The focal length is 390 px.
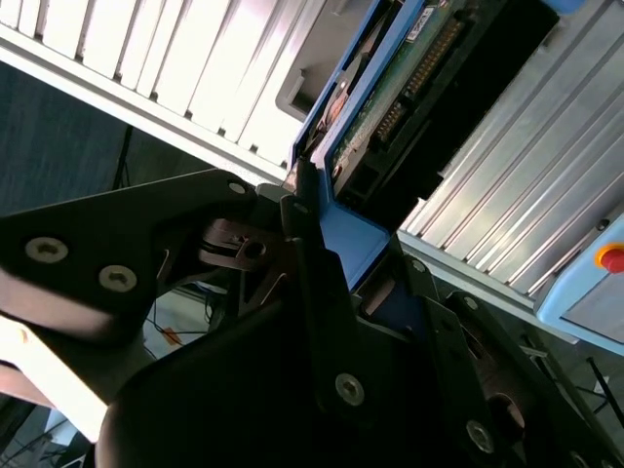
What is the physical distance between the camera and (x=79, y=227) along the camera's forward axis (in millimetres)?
75

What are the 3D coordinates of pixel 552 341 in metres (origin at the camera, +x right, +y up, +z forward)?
(1.079, -0.492, 1.708)

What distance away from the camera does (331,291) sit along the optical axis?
0.086m

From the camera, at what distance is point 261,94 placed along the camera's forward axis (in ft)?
1.357

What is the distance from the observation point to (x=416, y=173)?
12.5cm

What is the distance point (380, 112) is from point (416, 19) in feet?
0.132

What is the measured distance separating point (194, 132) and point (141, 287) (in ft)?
1.301

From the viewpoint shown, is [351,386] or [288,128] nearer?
[351,386]

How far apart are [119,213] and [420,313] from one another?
2.98 inches

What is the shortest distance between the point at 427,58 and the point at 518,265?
19.47 inches

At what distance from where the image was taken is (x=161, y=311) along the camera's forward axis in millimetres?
1439

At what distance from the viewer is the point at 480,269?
20.84 inches

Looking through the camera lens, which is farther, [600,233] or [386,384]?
[600,233]

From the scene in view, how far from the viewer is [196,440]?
0.177ft

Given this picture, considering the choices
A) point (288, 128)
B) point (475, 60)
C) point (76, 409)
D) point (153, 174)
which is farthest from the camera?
point (153, 174)

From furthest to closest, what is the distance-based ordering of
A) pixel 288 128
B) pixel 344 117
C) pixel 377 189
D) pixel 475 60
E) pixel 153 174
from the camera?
pixel 153 174 > pixel 288 128 > pixel 344 117 > pixel 377 189 > pixel 475 60

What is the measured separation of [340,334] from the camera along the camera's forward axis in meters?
0.076

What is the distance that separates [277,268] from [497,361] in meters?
0.066

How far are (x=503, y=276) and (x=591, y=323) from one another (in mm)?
143

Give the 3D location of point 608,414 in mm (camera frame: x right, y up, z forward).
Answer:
(1384, -851, 1776)

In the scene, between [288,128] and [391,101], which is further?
[288,128]

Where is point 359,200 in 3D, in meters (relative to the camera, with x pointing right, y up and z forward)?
(0.017, 0.011, 0.132)

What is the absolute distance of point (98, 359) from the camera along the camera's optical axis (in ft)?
0.218
